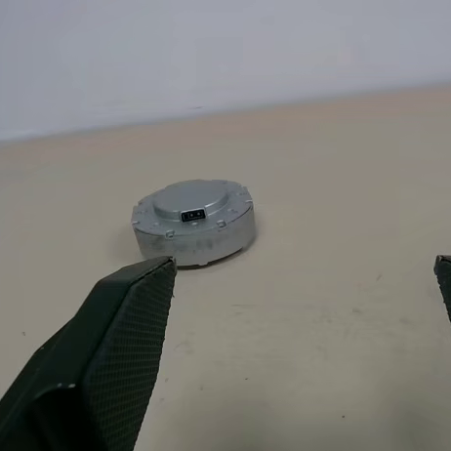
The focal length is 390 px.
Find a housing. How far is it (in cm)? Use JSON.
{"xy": [196, 235], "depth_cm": 23.6}
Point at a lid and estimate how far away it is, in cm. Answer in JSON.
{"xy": [192, 199], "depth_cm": 25.4}
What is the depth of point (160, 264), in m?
0.09
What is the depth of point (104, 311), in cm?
6.6
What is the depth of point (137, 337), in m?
0.07
